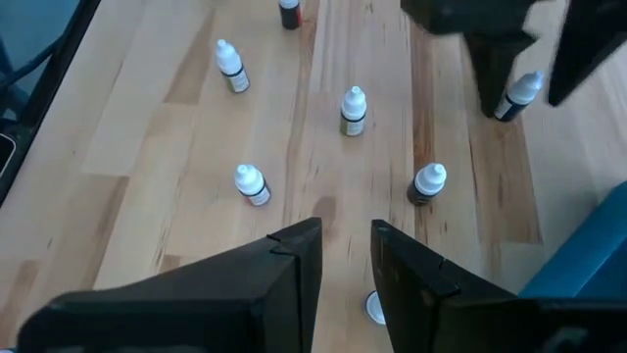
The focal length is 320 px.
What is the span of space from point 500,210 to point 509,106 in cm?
8.0

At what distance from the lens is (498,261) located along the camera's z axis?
0.214 meters

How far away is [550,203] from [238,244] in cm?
22.6

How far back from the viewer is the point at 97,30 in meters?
0.311

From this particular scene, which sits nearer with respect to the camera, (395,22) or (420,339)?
(420,339)

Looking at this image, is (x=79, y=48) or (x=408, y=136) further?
(x=79, y=48)

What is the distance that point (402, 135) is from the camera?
0.254 metres

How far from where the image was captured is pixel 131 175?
0.250m

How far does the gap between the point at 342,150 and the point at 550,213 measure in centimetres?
15.6

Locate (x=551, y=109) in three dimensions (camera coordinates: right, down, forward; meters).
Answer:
(0.189, -0.055, 0.258)

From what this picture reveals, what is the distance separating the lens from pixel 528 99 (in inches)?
9.03

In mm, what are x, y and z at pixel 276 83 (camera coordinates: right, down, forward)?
(-38, -81, 278)

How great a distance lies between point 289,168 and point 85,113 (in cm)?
18.8

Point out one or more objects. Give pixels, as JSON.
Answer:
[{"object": "white cap", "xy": [374, 307]}]

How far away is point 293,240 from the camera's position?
0.255 feet

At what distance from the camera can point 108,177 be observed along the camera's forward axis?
0.818 feet

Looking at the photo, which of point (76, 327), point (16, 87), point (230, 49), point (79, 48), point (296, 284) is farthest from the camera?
point (79, 48)

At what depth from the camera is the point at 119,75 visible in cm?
28.8
